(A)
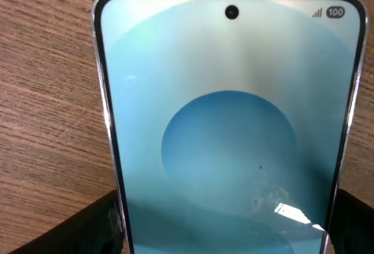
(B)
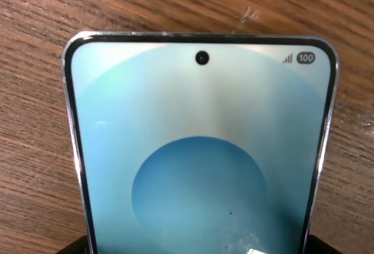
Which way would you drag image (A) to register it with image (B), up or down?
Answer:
Down.
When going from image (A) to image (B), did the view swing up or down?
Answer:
Up.
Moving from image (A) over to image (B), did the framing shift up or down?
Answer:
Up.
